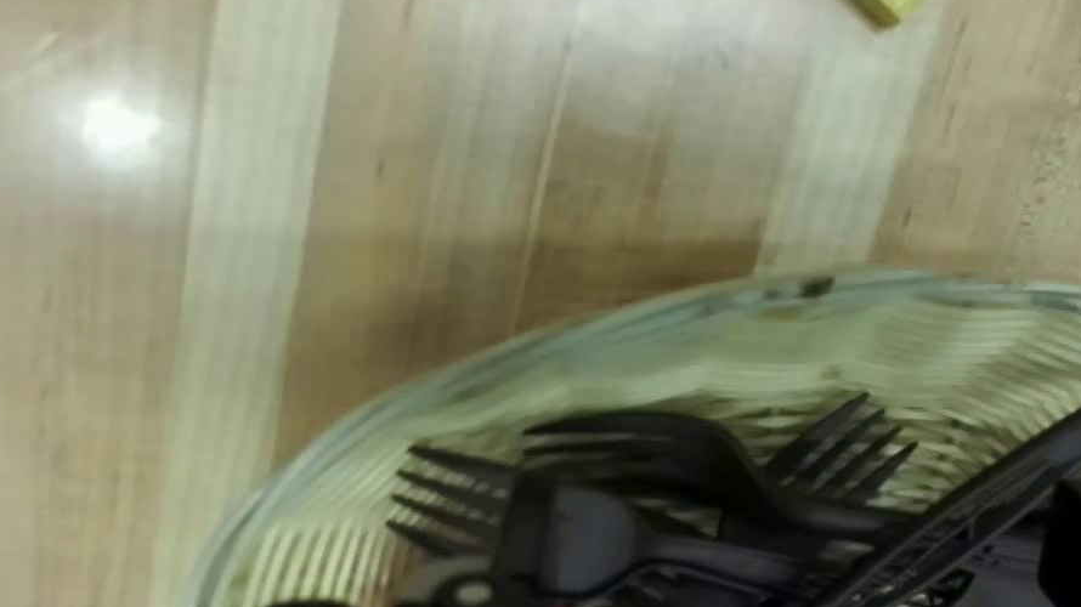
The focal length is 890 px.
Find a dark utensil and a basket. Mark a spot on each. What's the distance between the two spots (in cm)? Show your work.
Dark utensil: pixel (973, 515), depth ~ 18.7 cm
Basket: pixel (978, 357), depth ~ 18.9 cm
Offset across the image ~ 3.3 cm
Depth offset = 18.9 - 18.7 = 0.2 cm
Distance = sqrt(offset across the image**2 + depth offset**2) = sqrt(3.3**2 + 0.2**2) = 3.3 cm
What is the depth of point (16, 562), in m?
0.235
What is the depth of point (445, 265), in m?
0.217
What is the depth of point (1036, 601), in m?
0.197
